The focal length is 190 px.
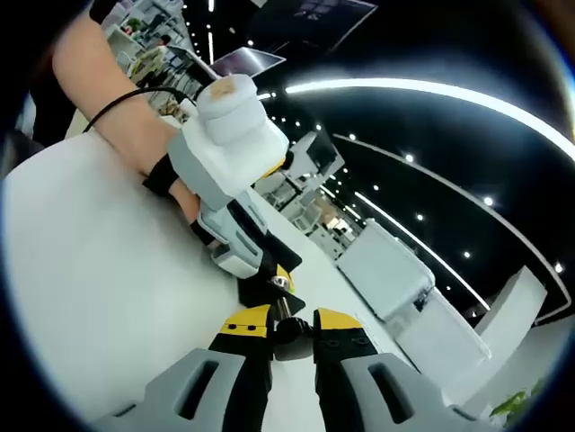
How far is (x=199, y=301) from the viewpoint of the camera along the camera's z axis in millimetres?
107

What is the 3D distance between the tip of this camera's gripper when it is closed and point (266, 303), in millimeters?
43

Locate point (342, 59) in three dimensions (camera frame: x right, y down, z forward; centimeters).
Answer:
(72.0, -240.1, 209.2)

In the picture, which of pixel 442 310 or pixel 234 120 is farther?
pixel 442 310

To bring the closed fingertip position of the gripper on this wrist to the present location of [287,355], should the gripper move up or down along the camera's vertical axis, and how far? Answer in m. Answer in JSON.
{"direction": "down", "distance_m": 0.030}

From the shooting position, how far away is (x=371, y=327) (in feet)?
1.433

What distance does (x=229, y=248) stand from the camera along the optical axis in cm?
13.6

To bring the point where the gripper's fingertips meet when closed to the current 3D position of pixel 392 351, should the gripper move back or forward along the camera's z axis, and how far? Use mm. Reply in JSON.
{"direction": "forward", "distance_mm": 258}

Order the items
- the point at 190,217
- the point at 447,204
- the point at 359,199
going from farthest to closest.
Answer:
the point at 359,199
the point at 447,204
the point at 190,217

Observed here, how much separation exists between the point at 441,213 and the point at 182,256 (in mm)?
4392

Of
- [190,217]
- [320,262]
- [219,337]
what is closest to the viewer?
[219,337]

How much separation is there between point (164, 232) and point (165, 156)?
0.196 feet

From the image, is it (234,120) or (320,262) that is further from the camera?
(320,262)

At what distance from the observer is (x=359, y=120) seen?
10.694 ft

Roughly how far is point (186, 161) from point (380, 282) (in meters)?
0.775

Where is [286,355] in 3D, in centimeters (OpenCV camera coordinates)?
(-0.6, 8.4, 9.3)

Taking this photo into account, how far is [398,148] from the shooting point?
9.779 ft

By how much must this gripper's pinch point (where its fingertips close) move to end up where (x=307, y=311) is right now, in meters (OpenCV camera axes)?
(0.005, 0.074, 0.107)

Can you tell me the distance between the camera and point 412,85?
1.357 m

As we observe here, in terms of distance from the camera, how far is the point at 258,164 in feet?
0.375

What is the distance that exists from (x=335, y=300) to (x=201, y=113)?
41.2 centimetres

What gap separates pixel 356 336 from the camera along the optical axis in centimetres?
7.4

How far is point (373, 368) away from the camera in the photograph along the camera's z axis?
0.049 m

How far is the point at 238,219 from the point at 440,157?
324.0 centimetres

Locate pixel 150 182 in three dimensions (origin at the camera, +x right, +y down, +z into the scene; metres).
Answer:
(-0.116, -0.028, 0.117)

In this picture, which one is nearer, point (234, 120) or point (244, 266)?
point (234, 120)

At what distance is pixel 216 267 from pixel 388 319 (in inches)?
31.62
